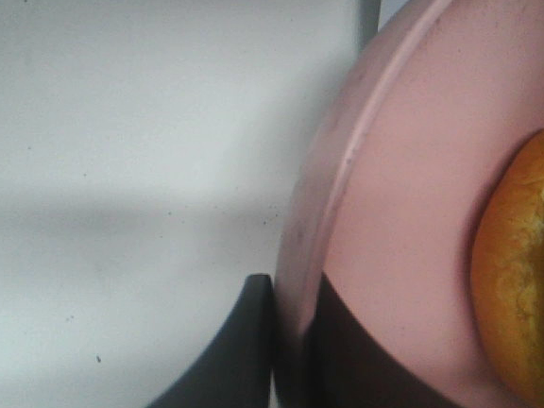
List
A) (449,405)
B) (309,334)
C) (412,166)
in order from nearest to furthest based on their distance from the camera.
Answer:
(449,405) → (309,334) → (412,166)

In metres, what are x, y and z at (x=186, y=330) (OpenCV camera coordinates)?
(-0.033, 0.049, 0.185)

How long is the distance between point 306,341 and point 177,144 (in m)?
0.10

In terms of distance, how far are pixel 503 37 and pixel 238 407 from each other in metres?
0.12

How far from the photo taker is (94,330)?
17.2 centimetres

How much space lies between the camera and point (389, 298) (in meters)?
0.14

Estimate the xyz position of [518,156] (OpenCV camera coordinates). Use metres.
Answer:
(0.081, -0.016, 0.154)

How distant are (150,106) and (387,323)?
0.11m

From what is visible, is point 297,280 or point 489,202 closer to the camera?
point 297,280

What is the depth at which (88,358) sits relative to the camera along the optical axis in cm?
17.2

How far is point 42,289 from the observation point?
162mm

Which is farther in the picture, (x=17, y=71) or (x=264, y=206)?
(x=264, y=206)

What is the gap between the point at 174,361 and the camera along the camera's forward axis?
0.19m

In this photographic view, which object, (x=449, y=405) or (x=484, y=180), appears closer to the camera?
(x=449, y=405)

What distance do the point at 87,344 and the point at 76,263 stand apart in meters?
0.03

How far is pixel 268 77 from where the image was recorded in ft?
0.61

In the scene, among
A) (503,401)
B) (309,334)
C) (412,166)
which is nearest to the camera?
(309,334)

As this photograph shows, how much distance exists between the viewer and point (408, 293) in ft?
0.48

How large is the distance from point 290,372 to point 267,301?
1.5cm

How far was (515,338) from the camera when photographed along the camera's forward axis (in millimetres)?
144

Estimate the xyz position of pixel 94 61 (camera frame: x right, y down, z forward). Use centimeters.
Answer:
(-5.9, -4.8, 15.8)

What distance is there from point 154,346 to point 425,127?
0.410ft

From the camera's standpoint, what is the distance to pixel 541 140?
0.498 feet
